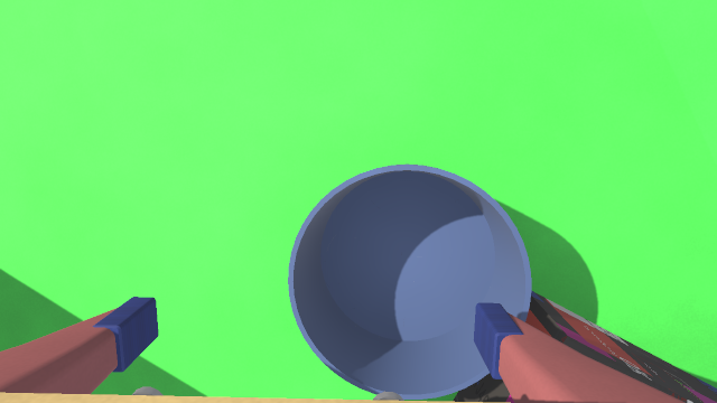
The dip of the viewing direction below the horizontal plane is 81°.
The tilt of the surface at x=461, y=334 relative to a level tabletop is 86°.
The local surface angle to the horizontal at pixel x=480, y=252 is 0°.
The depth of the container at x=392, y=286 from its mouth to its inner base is 1.5 inches.
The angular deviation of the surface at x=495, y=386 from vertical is 0°.
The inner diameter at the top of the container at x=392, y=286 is 2.9 inches.
